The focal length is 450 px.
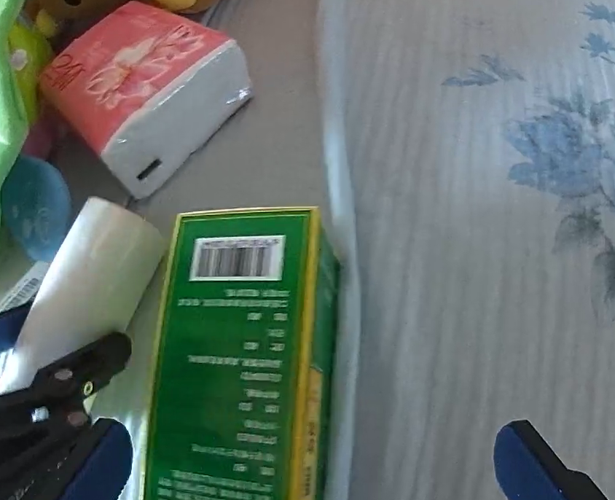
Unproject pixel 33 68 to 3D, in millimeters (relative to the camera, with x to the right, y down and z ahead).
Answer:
(-170, -118, 228)

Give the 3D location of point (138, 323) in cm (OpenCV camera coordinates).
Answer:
(-8.2, 3.5, 20.5)

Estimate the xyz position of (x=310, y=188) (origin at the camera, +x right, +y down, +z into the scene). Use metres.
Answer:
(0.001, -0.029, 0.212)

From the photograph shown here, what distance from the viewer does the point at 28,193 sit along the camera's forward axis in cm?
20.1

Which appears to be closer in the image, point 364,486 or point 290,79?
point 364,486

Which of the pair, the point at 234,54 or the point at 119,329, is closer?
the point at 119,329

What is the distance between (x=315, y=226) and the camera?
0.480 feet

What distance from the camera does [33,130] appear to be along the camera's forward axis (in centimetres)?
23.6

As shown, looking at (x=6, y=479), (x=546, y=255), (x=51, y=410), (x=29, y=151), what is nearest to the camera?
(x=6, y=479)

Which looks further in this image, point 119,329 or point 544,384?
point 119,329

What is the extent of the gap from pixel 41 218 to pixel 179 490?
0.155m

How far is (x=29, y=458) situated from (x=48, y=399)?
0.099 ft

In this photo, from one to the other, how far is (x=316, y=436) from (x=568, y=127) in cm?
19.3

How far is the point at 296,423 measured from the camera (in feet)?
0.403

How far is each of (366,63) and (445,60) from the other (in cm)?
4.5

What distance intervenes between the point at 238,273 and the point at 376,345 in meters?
0.068

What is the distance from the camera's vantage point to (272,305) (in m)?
0.138

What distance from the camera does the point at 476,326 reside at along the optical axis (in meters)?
0.172

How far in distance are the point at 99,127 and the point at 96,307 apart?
0.086 metres

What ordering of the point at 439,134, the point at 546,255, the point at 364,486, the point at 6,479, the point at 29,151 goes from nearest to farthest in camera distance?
the point at 6,479, the point at 364,486, the point at 546,255, the point at 439,134, the point at 29,151

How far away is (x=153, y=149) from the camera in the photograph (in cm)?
21.2

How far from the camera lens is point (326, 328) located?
0.496 ft

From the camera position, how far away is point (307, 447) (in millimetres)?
125
